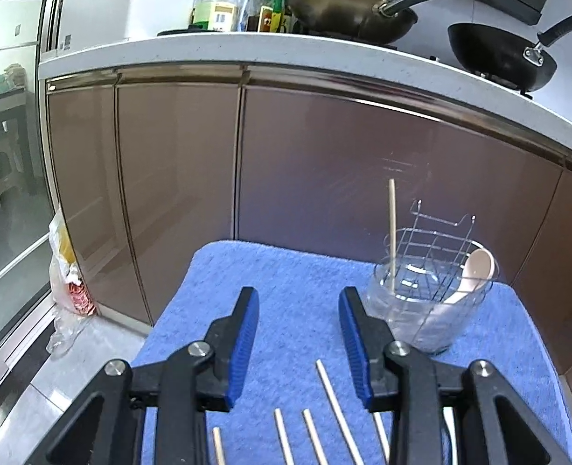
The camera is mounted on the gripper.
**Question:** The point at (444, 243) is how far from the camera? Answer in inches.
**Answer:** Somewhere near 17.0 inches.

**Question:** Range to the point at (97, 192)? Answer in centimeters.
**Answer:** About 52.7 centimeters.

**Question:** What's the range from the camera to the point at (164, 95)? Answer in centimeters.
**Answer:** Maybe 39.9 centimeters.

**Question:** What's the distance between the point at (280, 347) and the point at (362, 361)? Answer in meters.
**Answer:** ~0.258 meters

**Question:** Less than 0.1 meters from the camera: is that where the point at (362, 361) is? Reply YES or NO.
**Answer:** YES

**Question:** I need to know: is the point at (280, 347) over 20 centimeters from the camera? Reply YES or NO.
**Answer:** YES

